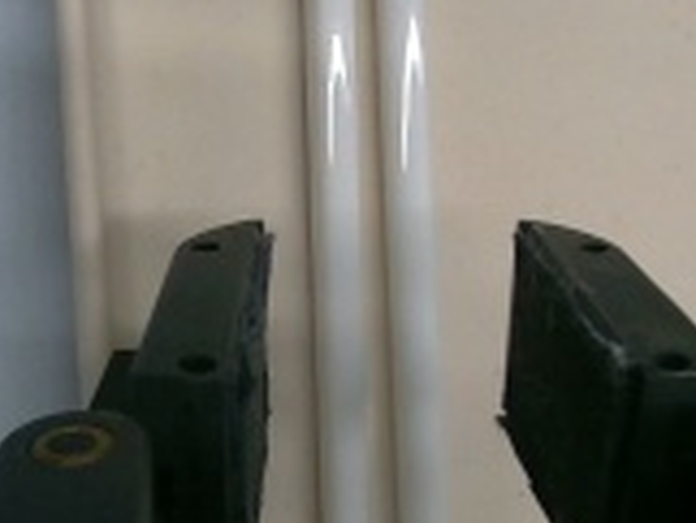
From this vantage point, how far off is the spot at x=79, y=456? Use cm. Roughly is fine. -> 7 centimeters
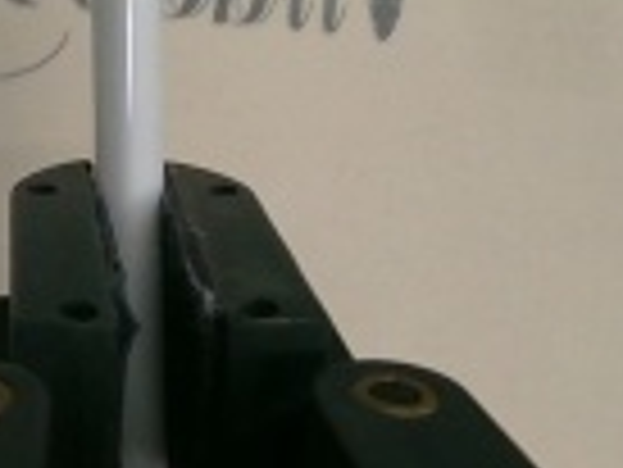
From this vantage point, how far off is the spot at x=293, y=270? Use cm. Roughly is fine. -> 9 centimeters
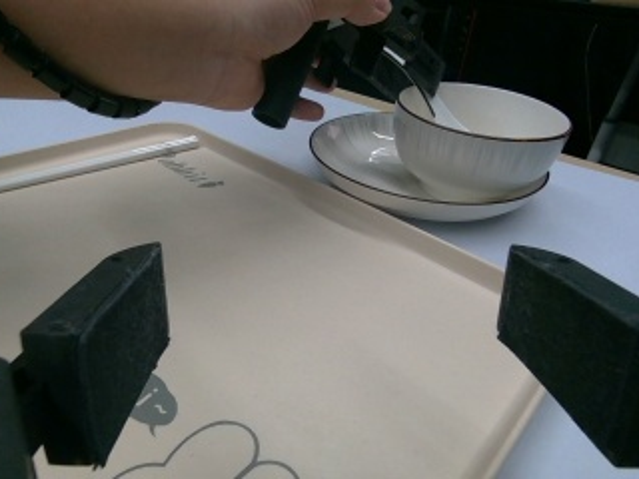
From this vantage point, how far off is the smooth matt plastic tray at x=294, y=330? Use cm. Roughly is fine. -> 21 centimeters
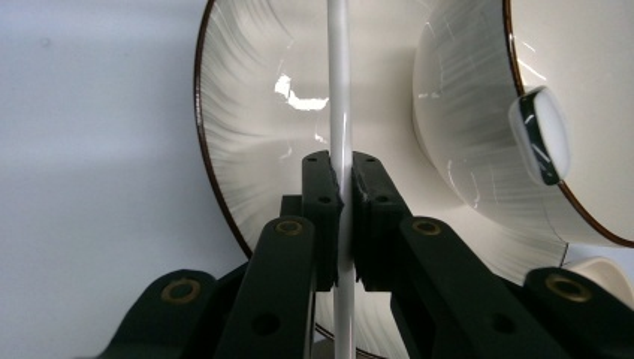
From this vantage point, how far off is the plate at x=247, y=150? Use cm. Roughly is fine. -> 11 centimeters
